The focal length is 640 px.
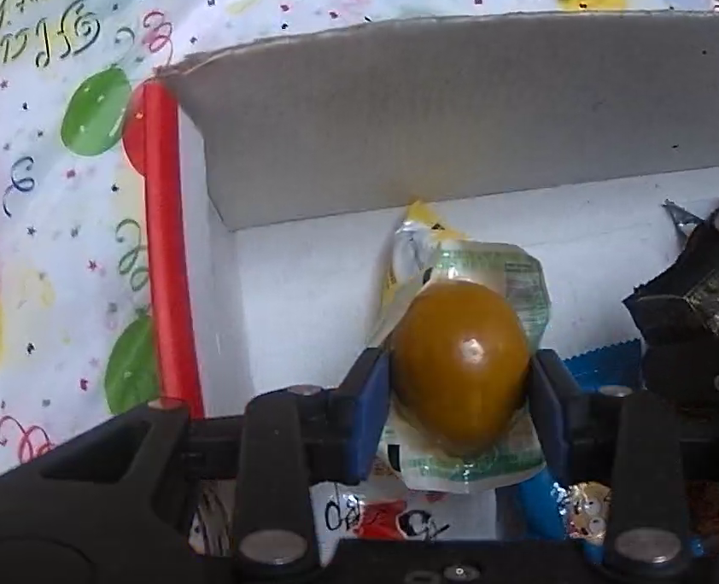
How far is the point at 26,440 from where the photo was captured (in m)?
0.221

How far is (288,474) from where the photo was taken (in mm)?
81

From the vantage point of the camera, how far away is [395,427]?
160 mm

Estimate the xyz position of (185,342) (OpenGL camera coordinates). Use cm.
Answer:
(-3.7, -1.1, -13.3)

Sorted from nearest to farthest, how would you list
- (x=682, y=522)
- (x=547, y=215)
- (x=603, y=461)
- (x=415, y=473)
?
(x=682, y=522) → (x=603, y=461) → (x=415, y=473) → (x=547, y=215)

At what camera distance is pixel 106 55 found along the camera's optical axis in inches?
10.23

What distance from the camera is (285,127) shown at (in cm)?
17.7

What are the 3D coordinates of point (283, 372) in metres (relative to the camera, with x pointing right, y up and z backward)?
(-0.028, -0.030, -0.232)

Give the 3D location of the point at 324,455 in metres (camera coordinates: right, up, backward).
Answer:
(-0.007, -0.029, -0.109)

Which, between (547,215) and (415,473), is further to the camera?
(547,215)

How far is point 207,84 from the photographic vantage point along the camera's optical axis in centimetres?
15.0

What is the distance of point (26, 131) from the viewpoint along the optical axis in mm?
251

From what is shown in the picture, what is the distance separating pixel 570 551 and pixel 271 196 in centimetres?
17.6

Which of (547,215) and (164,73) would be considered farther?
(547,215)

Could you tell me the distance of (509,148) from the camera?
212 millimetres

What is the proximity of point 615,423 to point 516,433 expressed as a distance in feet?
0.185

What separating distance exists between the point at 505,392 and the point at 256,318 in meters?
0.117

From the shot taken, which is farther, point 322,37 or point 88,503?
point 322,37

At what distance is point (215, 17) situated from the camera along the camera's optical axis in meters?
0.265

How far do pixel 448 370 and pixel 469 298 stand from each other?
0.019m

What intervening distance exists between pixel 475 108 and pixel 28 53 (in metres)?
0.214

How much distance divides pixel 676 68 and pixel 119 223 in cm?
21.3

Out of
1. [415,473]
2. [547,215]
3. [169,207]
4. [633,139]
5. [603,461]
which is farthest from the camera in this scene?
[547,215]
